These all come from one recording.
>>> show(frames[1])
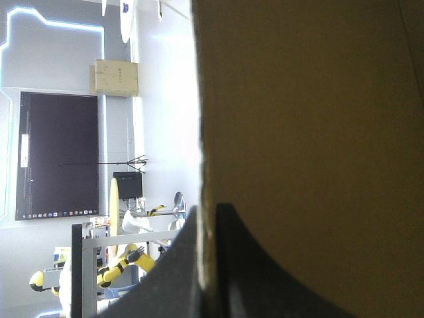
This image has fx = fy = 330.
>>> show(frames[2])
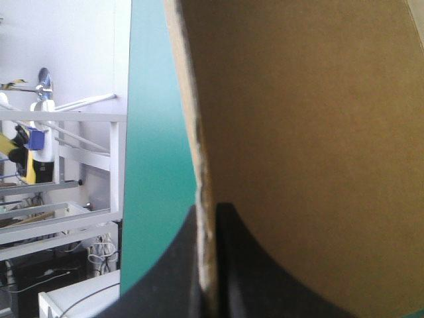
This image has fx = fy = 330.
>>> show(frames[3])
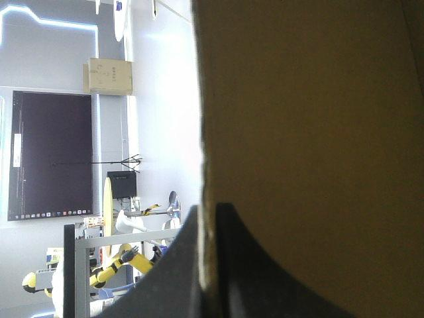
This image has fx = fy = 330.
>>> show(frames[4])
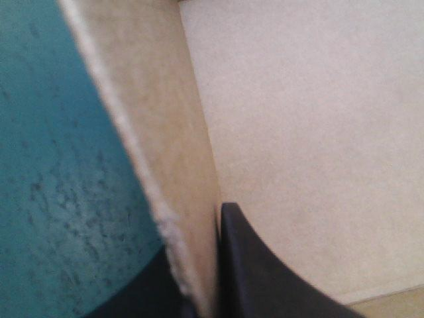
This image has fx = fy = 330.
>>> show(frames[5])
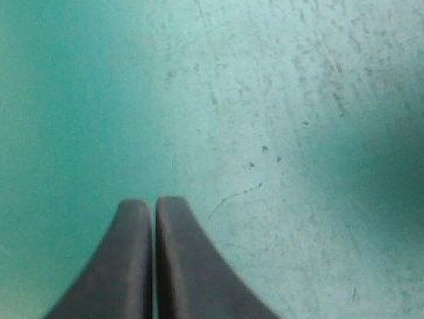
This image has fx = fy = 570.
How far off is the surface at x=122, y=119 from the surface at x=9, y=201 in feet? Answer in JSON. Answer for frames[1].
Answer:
{"estimate_ft": 5.0}
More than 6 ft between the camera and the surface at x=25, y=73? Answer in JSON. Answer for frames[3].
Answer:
{"estimate": true}
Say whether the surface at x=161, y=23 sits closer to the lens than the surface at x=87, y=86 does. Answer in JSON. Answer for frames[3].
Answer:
{"estimate": true}
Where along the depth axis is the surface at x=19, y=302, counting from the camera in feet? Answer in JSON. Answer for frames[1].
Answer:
{"estimate_ft": 11.5}
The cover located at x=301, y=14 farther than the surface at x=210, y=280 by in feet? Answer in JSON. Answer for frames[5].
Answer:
{"estimate_ft": 1.0}
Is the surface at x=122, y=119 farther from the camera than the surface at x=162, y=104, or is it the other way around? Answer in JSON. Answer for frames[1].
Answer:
{"estimate": "surface at x=122, y=119"}
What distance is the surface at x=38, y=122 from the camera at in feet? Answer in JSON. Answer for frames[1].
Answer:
{"estimate_ft": 12.4}
